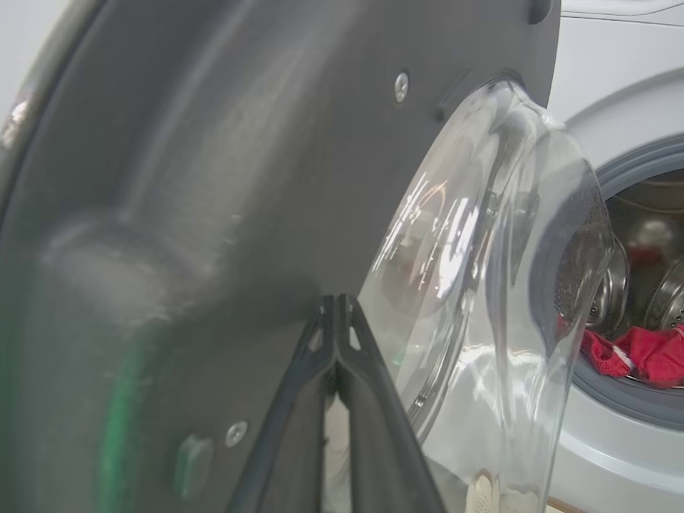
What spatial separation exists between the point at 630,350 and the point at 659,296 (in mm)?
210

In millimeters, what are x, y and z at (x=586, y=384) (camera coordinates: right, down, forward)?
(314, 165, 450)

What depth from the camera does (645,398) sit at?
0.42m

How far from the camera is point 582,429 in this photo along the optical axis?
0.46 metres

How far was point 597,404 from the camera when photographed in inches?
17.63

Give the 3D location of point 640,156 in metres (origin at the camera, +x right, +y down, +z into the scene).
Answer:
(0.308, -0.103, 0.354)

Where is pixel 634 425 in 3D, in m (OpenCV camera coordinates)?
(0.361, 0.208, 0.428)

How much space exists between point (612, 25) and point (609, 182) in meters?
0.15

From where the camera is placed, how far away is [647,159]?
0.35 meters

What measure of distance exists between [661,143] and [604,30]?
0.413ft

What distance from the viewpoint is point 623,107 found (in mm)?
346

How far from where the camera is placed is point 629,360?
0.47 metres

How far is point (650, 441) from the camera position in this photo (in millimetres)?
421

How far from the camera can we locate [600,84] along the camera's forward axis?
0.34 metres

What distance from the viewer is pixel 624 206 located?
0.60 metres
